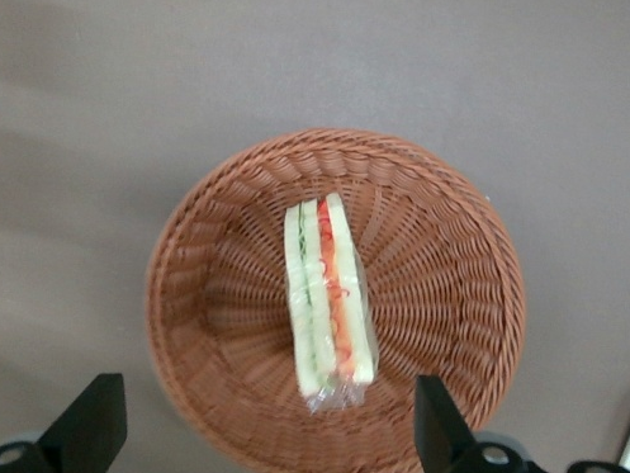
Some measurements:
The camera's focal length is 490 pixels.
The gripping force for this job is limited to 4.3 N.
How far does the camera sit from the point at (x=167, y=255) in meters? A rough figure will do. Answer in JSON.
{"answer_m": 0.37}
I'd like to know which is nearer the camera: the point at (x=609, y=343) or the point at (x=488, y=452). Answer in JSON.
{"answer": "point at (x=488, y=452)"}
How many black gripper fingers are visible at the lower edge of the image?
Two.
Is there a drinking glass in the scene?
No, there is not.
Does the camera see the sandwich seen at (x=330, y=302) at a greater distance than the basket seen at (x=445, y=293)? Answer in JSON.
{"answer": false}
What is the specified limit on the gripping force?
The gripping force is limited to 4.3 N.
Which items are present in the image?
A wicker basket, a wrapped sandwich and a gripper.
